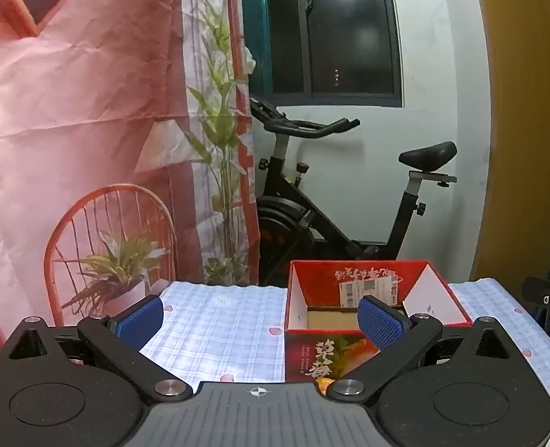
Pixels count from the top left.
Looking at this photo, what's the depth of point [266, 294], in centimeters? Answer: 73.7 centimeters.
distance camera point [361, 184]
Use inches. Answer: 57.0 inches.
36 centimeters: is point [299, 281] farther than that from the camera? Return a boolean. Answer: True
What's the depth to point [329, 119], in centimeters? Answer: 141.5 centimeters.
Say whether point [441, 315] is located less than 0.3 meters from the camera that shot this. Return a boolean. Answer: False
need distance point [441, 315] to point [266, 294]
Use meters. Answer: 0.419 meters.
